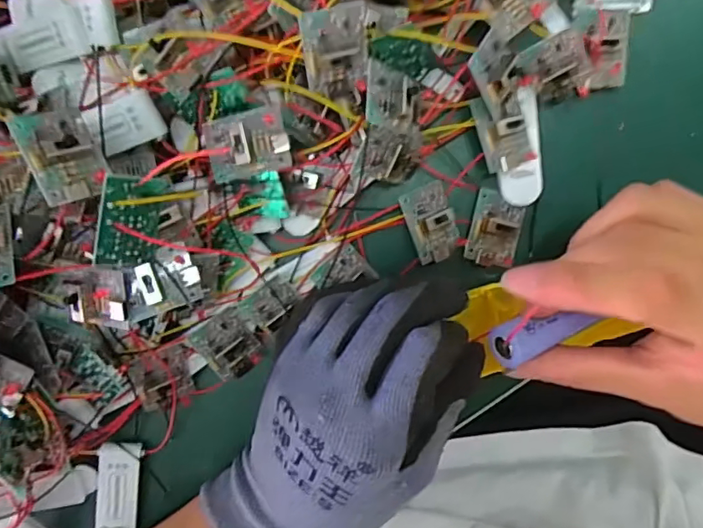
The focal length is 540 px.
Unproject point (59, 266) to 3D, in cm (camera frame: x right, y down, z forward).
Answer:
(-12.1, 0.1, 22.1)

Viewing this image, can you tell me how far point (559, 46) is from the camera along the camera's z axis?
0.776 ft

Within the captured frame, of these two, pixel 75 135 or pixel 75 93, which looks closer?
pixel 75 135

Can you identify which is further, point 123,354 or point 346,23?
point 123,354

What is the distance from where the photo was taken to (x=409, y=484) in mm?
226

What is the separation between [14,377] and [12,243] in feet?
0.204

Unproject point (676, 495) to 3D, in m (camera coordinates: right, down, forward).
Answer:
(0.214, 0.153, 0.352)

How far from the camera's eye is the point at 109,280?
21.5 cm

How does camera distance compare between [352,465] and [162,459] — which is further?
[162,459]

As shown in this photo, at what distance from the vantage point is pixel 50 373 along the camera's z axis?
239mm

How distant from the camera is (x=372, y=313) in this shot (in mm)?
212

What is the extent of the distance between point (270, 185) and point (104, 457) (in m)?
0.161

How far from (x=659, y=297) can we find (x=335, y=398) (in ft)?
0.381

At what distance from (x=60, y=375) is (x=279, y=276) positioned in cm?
10.8

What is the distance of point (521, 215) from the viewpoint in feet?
0.875

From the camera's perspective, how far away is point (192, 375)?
27.3 centimetres

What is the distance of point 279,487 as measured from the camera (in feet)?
0.742

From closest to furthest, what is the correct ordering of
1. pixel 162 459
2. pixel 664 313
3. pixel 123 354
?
pixel 664 313 < pixel 123 354 < pixel 162 459

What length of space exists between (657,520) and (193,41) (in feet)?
1.286

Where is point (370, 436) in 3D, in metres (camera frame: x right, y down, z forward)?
(0.007, 0.064, 0.199)

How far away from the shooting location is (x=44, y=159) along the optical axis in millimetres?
187

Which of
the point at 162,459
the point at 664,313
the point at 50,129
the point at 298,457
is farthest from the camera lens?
the point at 162,459

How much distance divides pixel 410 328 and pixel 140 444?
16.4cm
